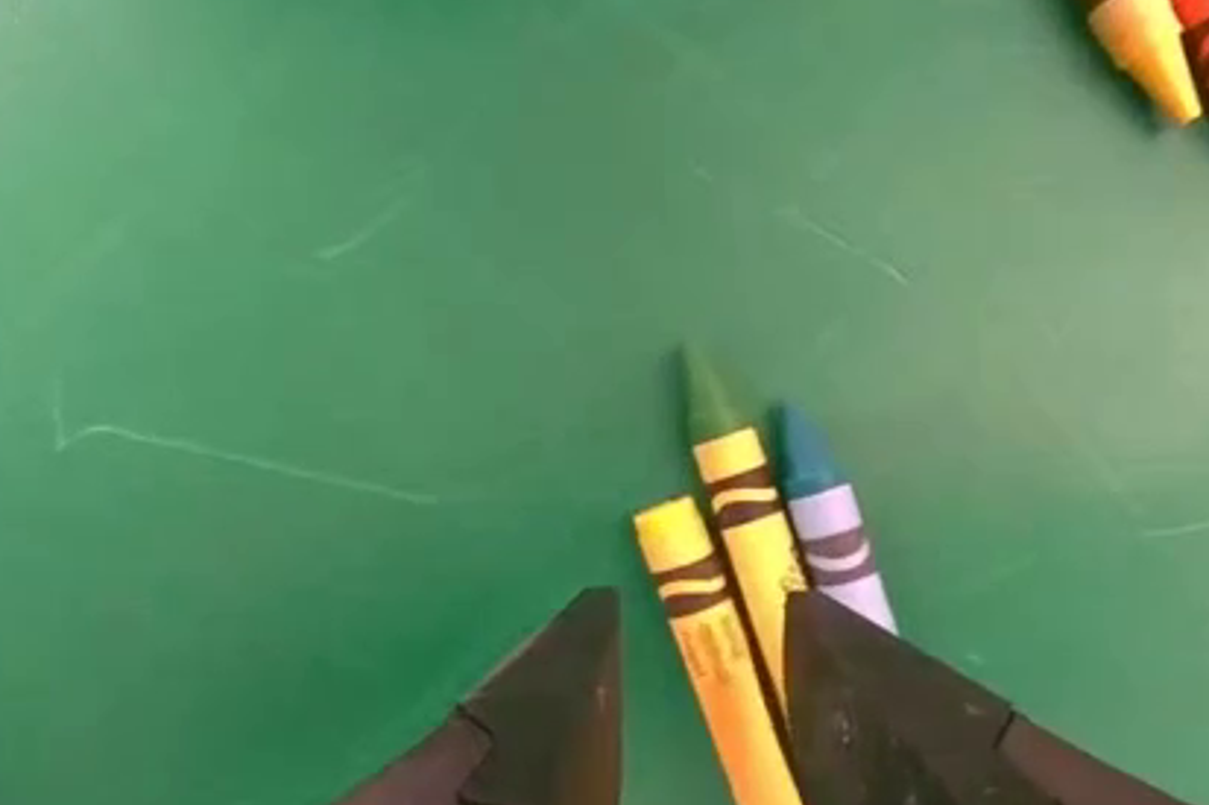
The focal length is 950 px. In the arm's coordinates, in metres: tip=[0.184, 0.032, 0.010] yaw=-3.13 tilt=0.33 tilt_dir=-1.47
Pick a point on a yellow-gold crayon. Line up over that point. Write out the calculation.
Yellow-gold crayon: at (724, 443)
Going straight down, the gripper lands at: (702, 612)
Error right in the picture ≈ 0.002 m
Error up in the picture ≈ 0.022 m
Picture right, in the arm's axes = (cos(yaw), sin(yaw)) = (cos(-3.13), sin(-3.13)) = (-1.000, -0.012)
Picture up, in the arm's axes = (-sin(yaw), cos(yaw)) = (0.012, -1.000)
Move = error right × picture right + error up × picture up = 0.002 × (-1.000, -0.012) + 0.022 × (0.012, -1.000) = (-0.002, -0.022) m
Goal = tip + move = (0.184, 0.032) + (-0.002, -0.022) = (0.182, 0.010) m
Length of the move = √((-0.002)² + (-0.022)²) = 0.022 m
Lined up to begin with (within 0.02 m)? 0.022 ≥ 0.02, so no
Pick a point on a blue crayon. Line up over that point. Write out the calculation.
Blue crayon: at (824, 504)
Going straight down, the gripper lands at: (702, 612)
Error right in the picture ≈ 0.015 m
Error up in the picture ≈ 0.014 m
Picture right, in the arm's axes = (cos(yaw), sin(yaw)) = (cos(-3.13), sin(-3.13)) = (-1.000, -0.012)
Picture up, in the arm's axes = (-sin(yaw), cos(yaw)) = (0.012, -1.000)
Move = error right × picture right + error up × picture up = 0.015 × (-1.000, -0.012) + 0.014 × (0.012, -1.000) = (-0.015, -0.014) m
Goal = tip + move = (0.184, 0.032) + (-0.015, -0.014) = (0.169, 0.018) m
Length of the move = √((-0.015)² + (-0.014)²) = 0.021 m
Lined up to begin with (within 0.02 m)? 0.021 ≥ 0.02, so no
